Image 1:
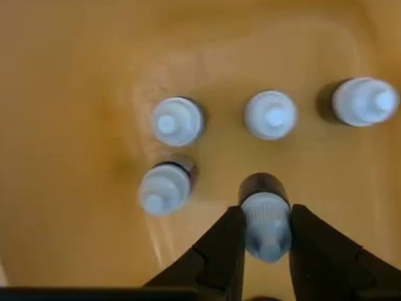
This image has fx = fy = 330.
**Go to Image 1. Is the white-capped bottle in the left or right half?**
right

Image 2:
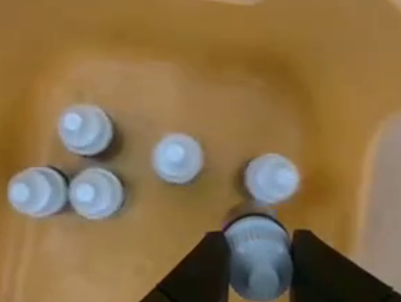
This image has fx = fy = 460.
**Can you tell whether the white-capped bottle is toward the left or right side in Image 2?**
left

